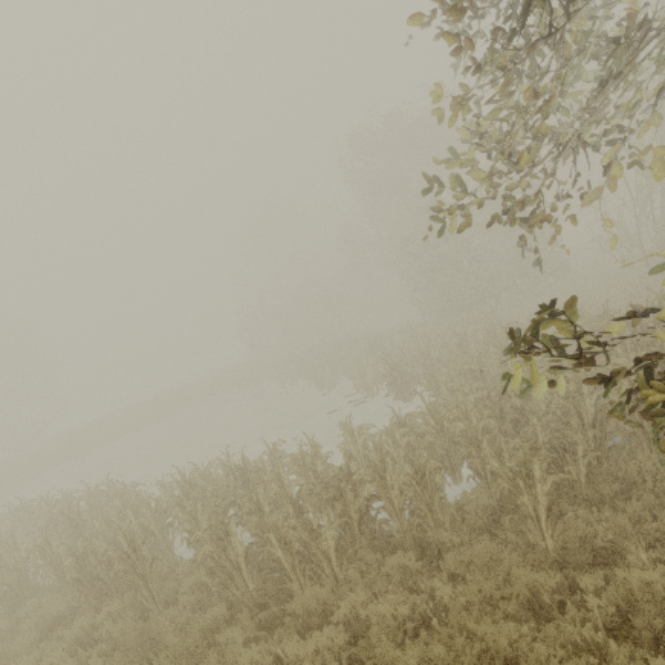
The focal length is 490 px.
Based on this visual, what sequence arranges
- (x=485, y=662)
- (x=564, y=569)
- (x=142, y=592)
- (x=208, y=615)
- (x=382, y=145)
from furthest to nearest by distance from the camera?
(x=382, y=145) → (x=142, y=592) → (x=208, y=615) → (x=564, y=569) → (x=485, y=662)

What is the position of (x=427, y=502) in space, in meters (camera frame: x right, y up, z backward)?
(1.50, -2.75, -7.74)

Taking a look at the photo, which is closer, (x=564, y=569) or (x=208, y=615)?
(x=564, y=569)

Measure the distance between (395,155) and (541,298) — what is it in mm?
12619

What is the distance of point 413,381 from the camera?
19.6 m

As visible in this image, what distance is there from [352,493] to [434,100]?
20.2 ft

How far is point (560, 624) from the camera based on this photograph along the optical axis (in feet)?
17.6

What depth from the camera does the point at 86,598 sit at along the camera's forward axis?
366 inches

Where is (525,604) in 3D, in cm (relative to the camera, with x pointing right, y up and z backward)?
(235, -336, -588)

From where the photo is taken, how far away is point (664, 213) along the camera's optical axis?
68.8ft

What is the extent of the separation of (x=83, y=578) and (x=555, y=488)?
29.9ft

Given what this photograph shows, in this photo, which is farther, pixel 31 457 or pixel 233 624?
pixel 31 457

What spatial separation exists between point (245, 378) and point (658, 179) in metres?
33.2

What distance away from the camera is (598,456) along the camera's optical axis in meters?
7.74

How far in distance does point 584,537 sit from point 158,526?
28.4ft

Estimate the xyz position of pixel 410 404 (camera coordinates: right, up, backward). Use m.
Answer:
(2.72, -2.66, -17.66)

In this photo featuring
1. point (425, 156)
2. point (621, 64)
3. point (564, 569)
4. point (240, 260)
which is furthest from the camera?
point (240, 260)

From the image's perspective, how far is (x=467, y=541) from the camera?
24.3ft

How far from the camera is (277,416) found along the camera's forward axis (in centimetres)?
2534

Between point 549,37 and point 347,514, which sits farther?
point 347,514

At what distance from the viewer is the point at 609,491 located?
728cm

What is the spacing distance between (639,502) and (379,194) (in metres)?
26.3
